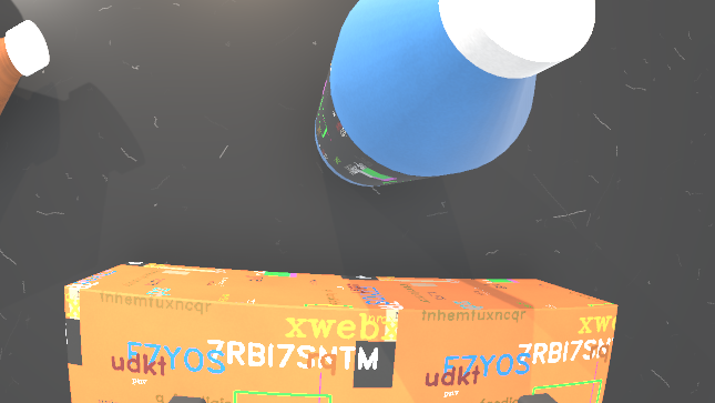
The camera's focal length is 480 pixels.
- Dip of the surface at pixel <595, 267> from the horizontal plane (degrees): 0 degrees
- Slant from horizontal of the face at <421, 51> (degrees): 64 degrees
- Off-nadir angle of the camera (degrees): 8 degrees
